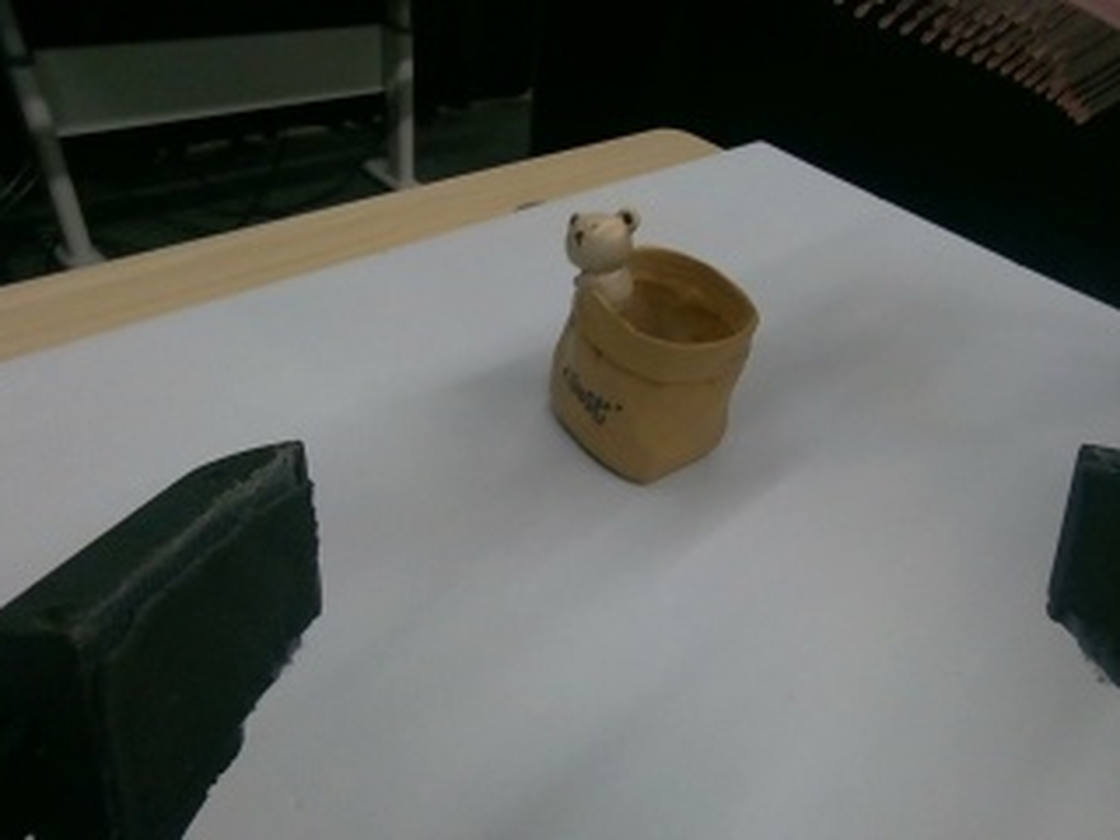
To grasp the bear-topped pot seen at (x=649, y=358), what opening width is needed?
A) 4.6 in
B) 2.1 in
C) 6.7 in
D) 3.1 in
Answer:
D)
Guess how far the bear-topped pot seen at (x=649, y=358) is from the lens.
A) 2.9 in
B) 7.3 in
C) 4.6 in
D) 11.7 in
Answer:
D)
